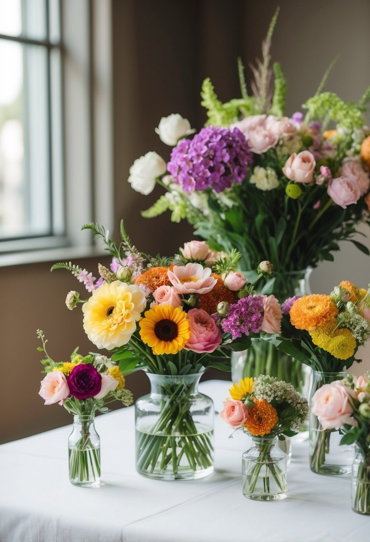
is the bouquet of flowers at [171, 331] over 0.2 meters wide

yep

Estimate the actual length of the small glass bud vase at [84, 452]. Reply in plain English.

Around 0.11 meters long.

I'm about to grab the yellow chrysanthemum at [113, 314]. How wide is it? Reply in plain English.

0.10 meters wide.

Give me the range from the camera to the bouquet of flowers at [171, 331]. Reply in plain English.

1.57 meters from the camera.

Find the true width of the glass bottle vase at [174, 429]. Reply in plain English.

Roughly 0.12 meters.

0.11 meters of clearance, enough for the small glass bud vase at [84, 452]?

yep

